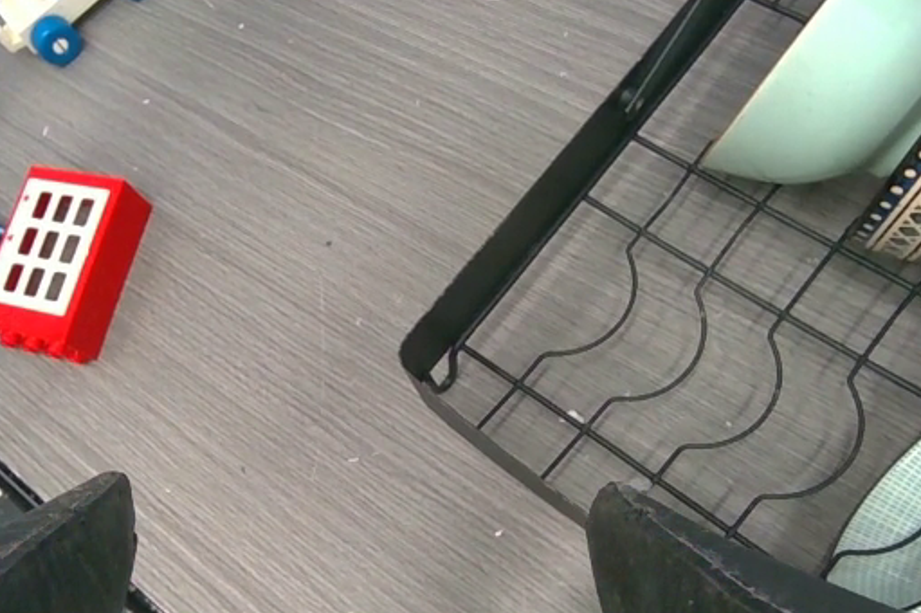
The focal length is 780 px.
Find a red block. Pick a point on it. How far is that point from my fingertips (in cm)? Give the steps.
Where the fingertips would meet: pixel (358, 499), depth ≈ 14.9 cm
Red block: pixel (62, 258), depth ≈ 41.4 cm
Forward = object depth − fingertip depth = 41.4 − 14.9 = 26.5 cm
Right of the fingertips ≈ -16.3 cm
Down from the fingertips ≈ -9.6 cm
Straight-line distance = √(forward² + right² + down²) = √(26.5² + (-16.3)² + (-9.6)²) = 32.6 cm
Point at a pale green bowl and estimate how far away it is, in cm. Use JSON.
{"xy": [885, 51], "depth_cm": 26.0}
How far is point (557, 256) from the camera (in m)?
0.380
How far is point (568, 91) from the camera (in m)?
0.402
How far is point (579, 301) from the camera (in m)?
0.371
